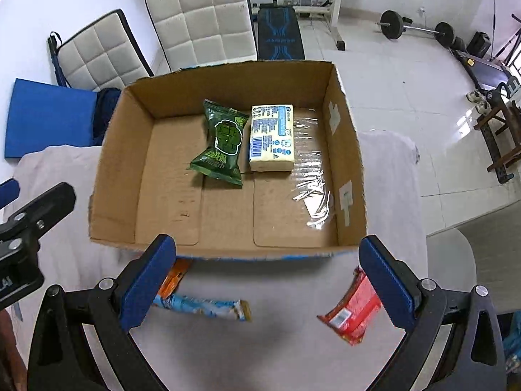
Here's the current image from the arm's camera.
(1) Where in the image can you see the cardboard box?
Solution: column 107, row 166
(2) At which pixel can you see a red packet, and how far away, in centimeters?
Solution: column 354, row 313, 26 centimeters
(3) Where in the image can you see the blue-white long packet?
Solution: column 203, row 306
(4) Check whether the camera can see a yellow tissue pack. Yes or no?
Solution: yes
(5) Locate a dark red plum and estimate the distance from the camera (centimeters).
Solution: I don't see any dark red plum in this image.
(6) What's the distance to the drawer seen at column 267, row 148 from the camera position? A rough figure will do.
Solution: No drawer in view, so I can't say.
